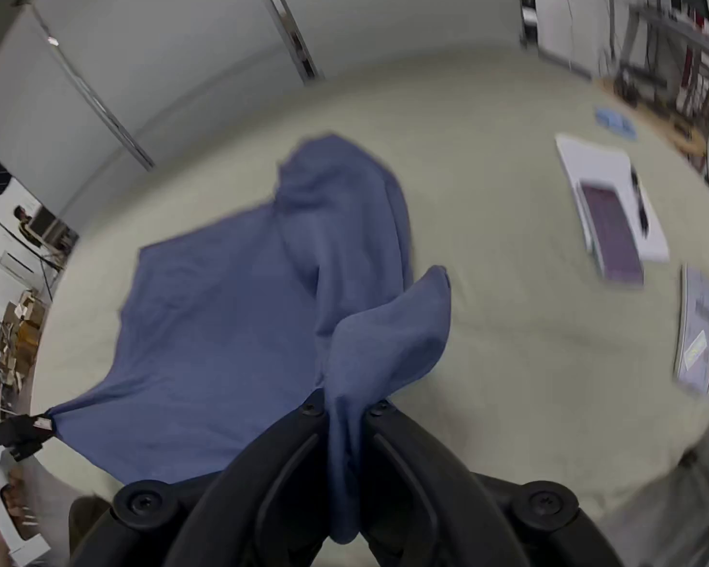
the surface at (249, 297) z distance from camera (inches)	12
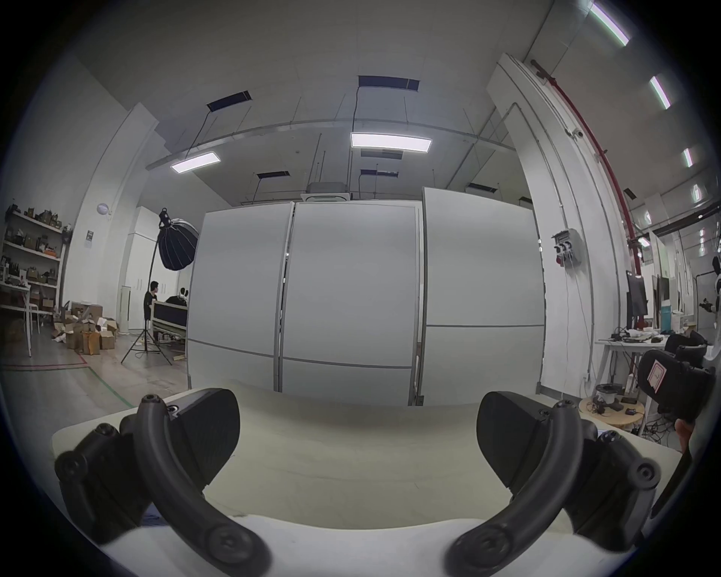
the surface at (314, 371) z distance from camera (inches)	57
